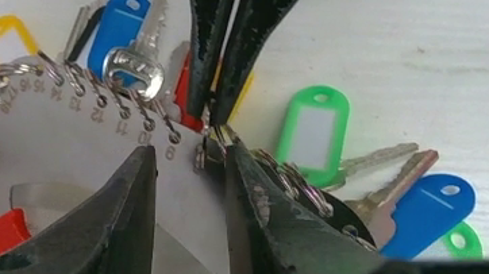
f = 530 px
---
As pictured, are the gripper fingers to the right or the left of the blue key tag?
left
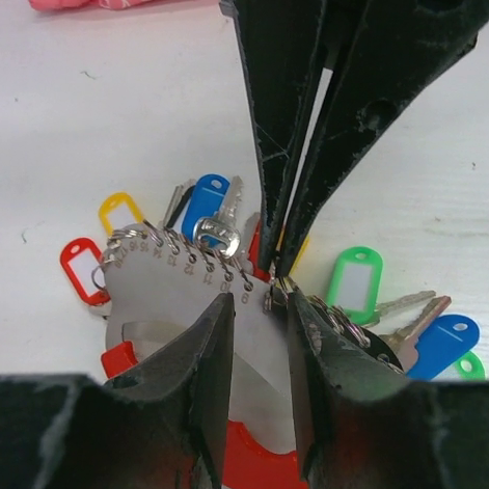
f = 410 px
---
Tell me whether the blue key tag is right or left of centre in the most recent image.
right
